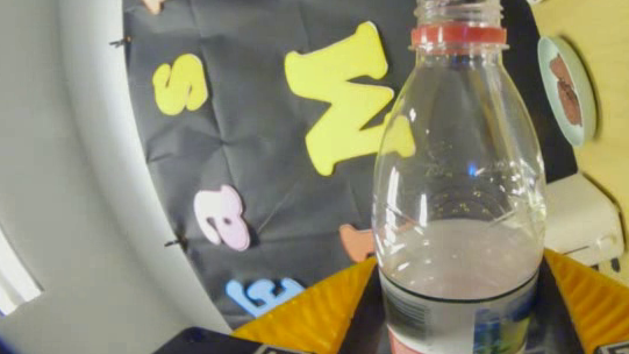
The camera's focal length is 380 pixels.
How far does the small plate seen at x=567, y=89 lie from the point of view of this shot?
Roughly 0.474 m
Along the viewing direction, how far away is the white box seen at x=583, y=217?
Roughly 0.450 m
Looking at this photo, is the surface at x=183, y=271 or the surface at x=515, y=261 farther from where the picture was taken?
The surface at x=183, y=271
